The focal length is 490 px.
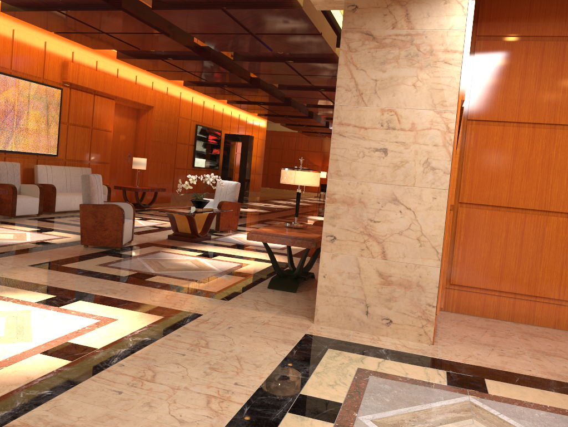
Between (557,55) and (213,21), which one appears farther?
(213,21)

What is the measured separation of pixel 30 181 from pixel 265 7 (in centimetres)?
649

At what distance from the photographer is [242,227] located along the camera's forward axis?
1032 cm

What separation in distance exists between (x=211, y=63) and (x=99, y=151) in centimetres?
396

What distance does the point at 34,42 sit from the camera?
31.5ft

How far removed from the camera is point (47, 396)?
2496mm

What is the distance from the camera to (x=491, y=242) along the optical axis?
185 inches

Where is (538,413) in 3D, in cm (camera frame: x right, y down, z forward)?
(143, 112, 281)

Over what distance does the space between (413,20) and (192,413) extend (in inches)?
124

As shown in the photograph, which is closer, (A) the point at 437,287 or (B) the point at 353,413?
(B) the point at 353,413

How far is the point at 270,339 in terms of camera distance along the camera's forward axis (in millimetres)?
3633

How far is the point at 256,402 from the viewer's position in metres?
2.64

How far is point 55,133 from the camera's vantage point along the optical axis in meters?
10.4

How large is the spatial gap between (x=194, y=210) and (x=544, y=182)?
16.9ft

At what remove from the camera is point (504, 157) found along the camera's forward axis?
4633 mm

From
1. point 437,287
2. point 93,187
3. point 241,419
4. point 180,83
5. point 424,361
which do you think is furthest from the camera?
point 180,83

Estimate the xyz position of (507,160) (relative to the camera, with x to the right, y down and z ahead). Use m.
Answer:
(2.11, -0.50, 4.63)

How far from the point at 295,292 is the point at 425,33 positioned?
276 cm

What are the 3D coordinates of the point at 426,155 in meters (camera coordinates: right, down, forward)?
(1.10, -0.44, 3.77)

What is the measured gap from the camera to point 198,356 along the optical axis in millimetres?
3191

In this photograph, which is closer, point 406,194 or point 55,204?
point 406,194

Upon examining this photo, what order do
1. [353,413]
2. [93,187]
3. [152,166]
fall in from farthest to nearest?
[152,166] → [93,187] → [353,413]

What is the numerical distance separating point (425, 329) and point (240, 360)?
4.98 ft
